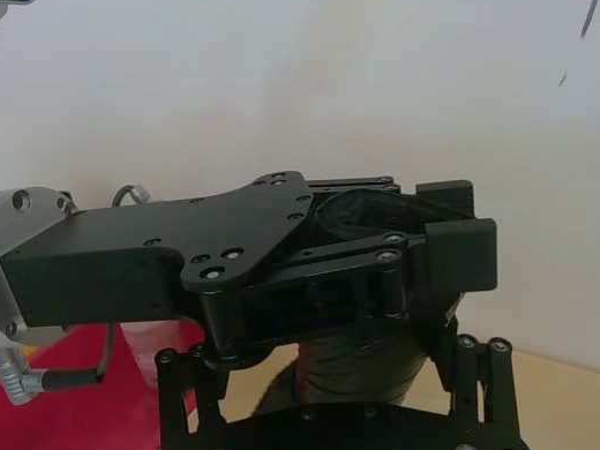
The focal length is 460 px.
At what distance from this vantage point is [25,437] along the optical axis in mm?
410

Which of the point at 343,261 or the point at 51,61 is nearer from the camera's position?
the point at 343,261

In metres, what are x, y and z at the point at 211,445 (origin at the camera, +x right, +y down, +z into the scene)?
(-0.020, 0.051, 0.106)

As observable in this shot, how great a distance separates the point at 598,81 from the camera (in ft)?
0.780

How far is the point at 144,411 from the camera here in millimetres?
431

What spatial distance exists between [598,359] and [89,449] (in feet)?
1.364

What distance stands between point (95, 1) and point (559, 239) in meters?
0.426

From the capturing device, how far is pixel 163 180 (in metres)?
0.477

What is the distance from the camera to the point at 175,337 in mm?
427

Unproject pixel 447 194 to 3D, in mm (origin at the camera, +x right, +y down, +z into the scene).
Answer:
(45, -9, 139)

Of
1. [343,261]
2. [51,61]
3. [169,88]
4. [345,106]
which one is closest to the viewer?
[343,261]

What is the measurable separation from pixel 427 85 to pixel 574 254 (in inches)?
5.62

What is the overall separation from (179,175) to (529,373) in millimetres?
355

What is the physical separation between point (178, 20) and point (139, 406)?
0.351 meters

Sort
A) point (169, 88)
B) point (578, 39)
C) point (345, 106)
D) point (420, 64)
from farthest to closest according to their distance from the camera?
point (169, 88) → point (345, 106) → point (420, 64) → point (578, 39)

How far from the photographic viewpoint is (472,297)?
0.344 m

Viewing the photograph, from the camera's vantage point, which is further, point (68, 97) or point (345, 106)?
point (68, 97)

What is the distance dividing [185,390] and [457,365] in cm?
8.4

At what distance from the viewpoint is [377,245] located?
113 millimetres

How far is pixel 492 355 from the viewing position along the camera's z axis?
14.2 centimetres

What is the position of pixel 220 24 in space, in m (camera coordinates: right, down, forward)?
(-0.061, -0.156, 0.347)

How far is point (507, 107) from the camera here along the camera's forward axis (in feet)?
0.883
